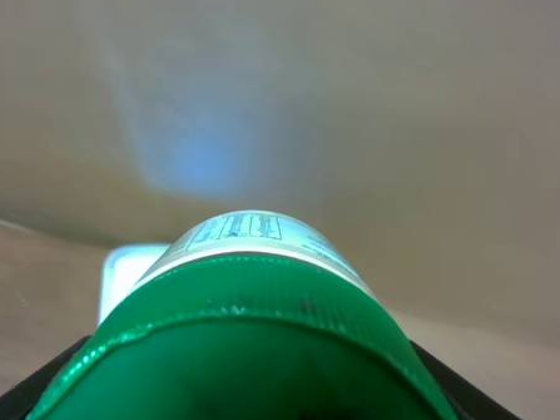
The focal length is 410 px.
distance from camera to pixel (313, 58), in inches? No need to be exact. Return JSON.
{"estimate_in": 10}
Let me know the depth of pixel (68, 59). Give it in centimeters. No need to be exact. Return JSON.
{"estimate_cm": 29}
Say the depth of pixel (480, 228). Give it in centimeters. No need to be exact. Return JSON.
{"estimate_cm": 34}
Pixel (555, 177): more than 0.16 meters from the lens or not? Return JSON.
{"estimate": true}
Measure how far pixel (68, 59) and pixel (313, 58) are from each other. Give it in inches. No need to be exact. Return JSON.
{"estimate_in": 7}
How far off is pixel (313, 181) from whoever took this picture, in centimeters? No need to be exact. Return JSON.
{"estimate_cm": 34}
